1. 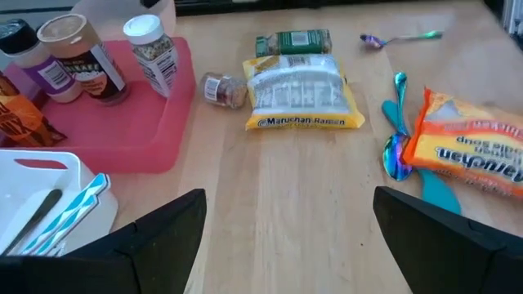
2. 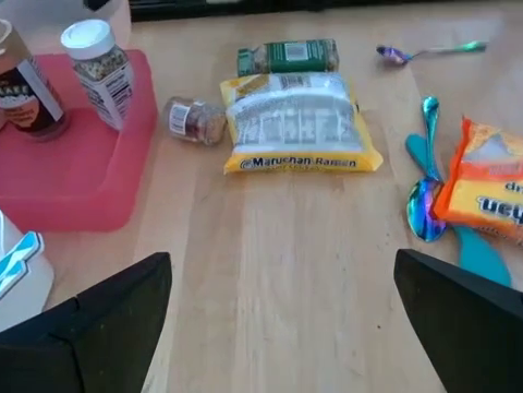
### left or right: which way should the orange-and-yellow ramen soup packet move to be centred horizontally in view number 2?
left

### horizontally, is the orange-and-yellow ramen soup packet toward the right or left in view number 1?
right

